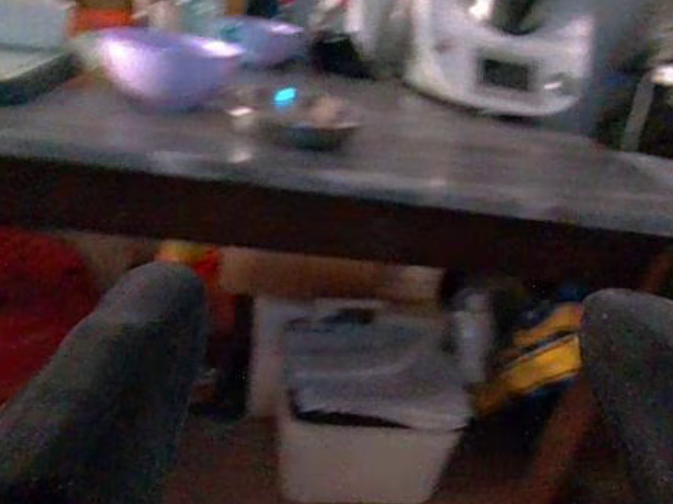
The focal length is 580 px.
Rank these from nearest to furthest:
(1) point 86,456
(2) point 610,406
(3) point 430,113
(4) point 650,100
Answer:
(1) point 86,456
(2) point 610,406
(3) point 430,113
(4) point 650,100

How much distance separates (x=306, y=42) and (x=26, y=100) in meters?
0.617

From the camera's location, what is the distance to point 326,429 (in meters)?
0.969

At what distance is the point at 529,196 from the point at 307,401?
1.788 feet

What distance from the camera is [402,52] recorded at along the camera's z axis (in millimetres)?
1105

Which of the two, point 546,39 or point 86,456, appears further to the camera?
point 546,39

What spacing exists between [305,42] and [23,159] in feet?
2.258

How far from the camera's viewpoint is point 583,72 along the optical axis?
91.9cm

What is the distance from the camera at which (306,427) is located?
96.5cm

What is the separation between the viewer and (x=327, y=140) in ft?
1.836

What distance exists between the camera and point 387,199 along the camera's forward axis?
0.524m

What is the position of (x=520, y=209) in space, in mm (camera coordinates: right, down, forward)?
(173, -40, 542)

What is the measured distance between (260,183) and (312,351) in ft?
1.873

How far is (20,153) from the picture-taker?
47.8cm

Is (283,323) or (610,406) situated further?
(283,323)

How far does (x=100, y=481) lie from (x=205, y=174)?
0.453 m

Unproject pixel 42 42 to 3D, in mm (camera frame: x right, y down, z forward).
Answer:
(-329, -235, 663)

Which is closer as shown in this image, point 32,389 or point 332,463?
point 32,389

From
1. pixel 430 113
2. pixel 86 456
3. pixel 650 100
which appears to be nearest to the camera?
pixel 86 456

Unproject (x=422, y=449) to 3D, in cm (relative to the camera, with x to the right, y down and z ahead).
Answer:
(14.9, 34.4, 99.8)

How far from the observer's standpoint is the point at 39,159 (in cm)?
48.4

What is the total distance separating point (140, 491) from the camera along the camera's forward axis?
0.073 m

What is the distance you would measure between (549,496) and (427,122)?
0.556 meters
